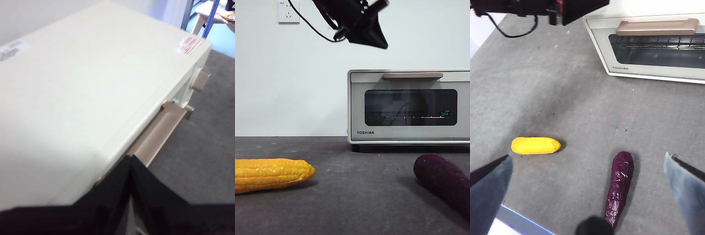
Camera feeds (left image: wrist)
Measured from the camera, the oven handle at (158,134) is 0.221 metres away.
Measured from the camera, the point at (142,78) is 0.257 metres away.
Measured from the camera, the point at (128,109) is 0.223 metres away.
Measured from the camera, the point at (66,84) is 0.245 metres away.
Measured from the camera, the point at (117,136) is 0.201 metres away.
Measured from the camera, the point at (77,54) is 0.281 metres away.
